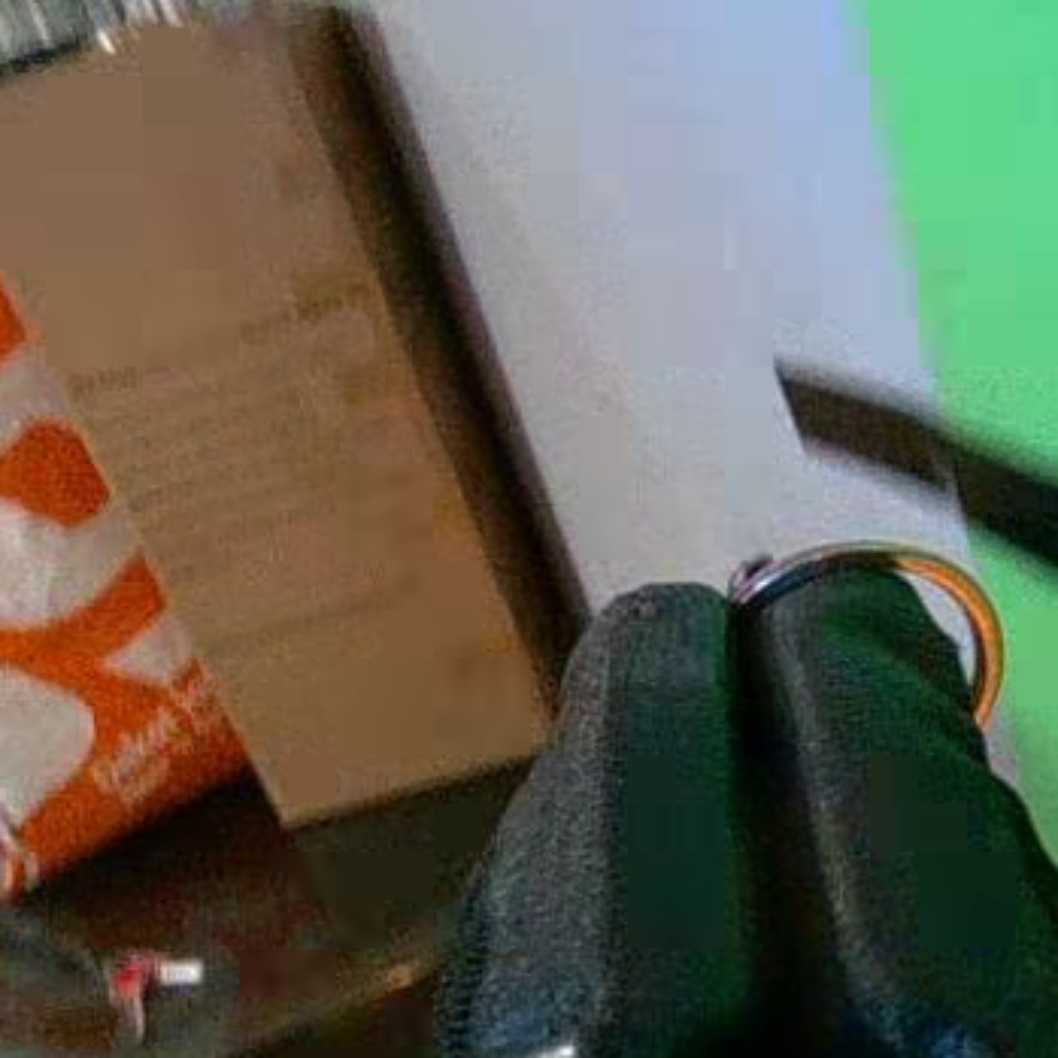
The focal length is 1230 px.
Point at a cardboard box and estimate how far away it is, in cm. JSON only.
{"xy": [186, 201], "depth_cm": 57.7}
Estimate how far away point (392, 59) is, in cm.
55.6
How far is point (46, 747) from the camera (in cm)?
70.8
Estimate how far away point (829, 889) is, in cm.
6.1
